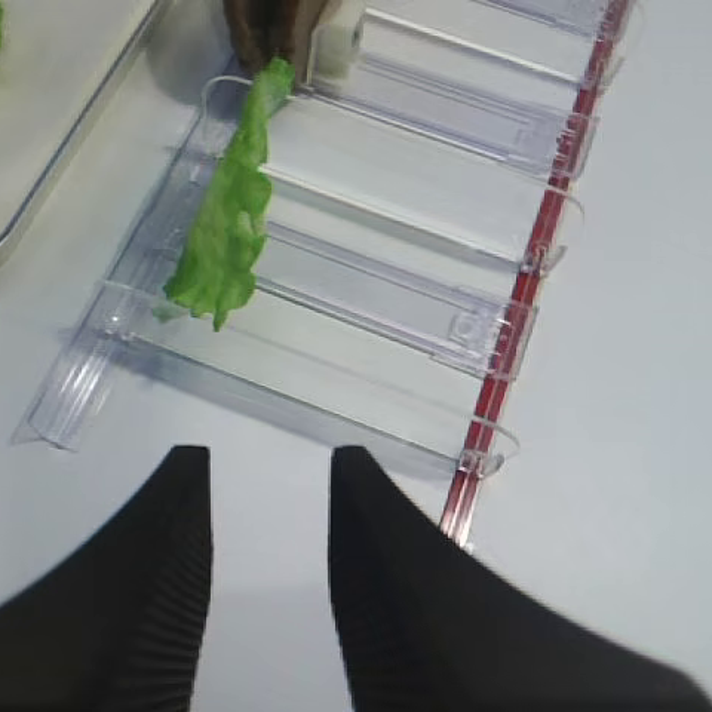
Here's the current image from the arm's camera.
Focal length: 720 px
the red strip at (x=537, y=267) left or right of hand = right
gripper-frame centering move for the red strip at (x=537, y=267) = right by 12.8 cm / down by 3.1 cm
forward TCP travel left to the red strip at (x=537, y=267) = 23.1 cm
